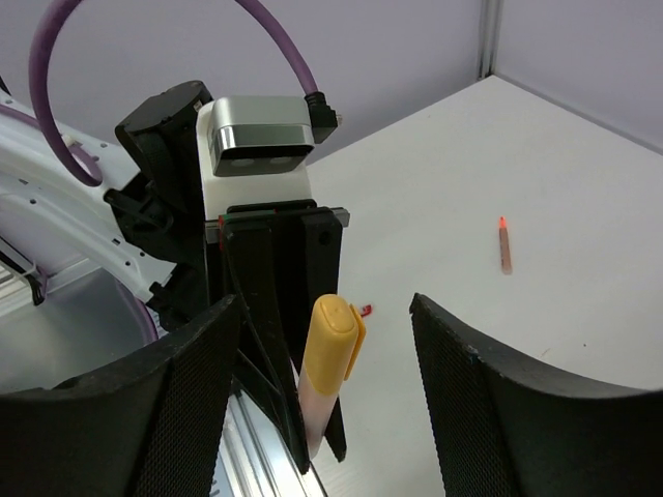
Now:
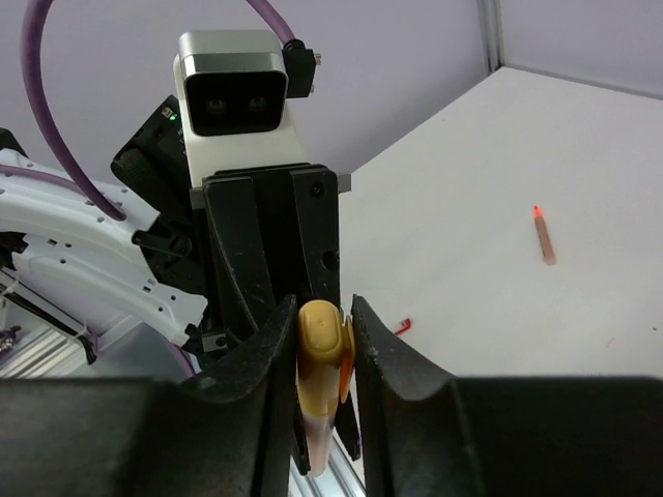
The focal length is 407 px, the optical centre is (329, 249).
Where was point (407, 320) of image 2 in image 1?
[368, 306]
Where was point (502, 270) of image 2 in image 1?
[463, 273]
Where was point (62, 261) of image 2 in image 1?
[32, 201]
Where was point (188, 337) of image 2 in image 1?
[152, 294]
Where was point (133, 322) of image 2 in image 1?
[89, 267]
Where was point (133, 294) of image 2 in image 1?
[101, 244]
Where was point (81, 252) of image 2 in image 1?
[53, 197]
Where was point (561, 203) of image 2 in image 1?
[525, 218]
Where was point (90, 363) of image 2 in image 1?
[36, 305]
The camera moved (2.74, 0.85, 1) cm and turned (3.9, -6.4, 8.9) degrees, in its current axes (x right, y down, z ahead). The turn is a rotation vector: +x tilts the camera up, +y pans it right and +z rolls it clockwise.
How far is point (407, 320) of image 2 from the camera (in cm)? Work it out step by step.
In image 1: (368, 306)
Lens distortion: small
Without the rotation = (368, 306) rotated by (-3.9, 6.4, -8.9) degrees = (426, 325)
Parallax in x = 426 - 407 = 19 px
Pixels from centre = 426 - 329 = 97 px
Depth = (focal length * move right - pixels from centre * move ahead) / parallax = (407 * 2.74 - 97 * 1) / 19 = (1115.18 - 97) / 19 = 1018.18 / 19 = 53.6 cm
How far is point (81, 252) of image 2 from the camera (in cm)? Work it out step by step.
In image 1: (53, 197)
Lens distortion: small
Without the rotation = (53, 197) rotated by (-3.9, 6.4, -8.9) degrees = (113, 264)
Parallax in x = 113 - 81 = 32 px
Pixels from centre = 113 - 329 = -216 px
Depth = (focal length * move right - pixels from centre * move ahead) / parallax = (407 * 2.74 - (-216) * 1) / 32 = (1115.18 - (-216)) / 32 = 1331.18 / 32 = 41.6 cm
